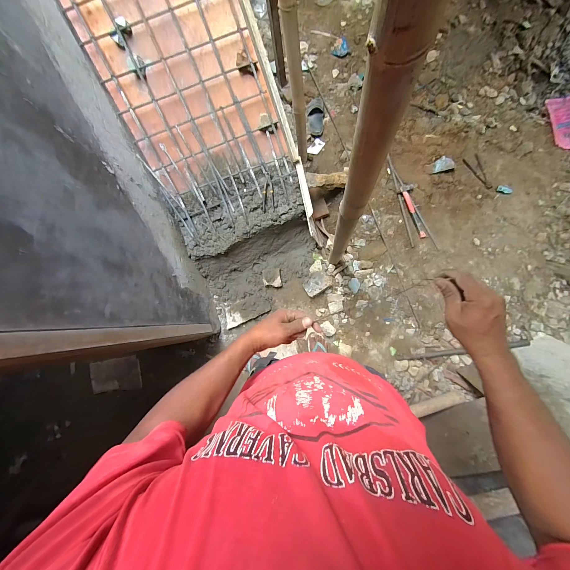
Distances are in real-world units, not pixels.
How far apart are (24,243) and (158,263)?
52.5cm

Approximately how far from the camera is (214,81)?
1230 millimetres

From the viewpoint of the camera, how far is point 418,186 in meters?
1.476

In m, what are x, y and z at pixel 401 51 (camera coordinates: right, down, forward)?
(0.118, -0.237, 0.253)

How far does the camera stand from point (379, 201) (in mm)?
1508

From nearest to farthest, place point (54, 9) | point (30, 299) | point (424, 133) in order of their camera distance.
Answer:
point (30, 299), point (54, 9), point (424, 133)

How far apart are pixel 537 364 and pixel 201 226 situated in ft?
5.918

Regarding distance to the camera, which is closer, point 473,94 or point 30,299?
point 30,299

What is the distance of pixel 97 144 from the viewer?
3.069 feet

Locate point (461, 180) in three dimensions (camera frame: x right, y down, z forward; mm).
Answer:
(1026, -608, 1449)

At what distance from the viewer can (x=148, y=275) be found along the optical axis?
944 millimetres

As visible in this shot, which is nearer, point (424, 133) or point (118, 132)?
point (118, 132)

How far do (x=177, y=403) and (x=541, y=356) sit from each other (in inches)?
63.76

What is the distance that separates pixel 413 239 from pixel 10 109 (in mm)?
1632

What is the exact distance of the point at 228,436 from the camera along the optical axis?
26.4 centimetres

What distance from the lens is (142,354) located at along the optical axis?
1531 mm

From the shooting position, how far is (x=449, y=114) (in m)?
1.565

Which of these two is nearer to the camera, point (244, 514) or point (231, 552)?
point (231, 552)

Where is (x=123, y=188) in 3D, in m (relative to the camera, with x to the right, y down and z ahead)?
(-0.648, -0.387, 1.000)

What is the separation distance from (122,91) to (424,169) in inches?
64.53

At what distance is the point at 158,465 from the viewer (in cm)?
29.7

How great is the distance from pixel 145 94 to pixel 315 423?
1.601 meters

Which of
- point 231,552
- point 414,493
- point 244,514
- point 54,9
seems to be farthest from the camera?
point 54,9
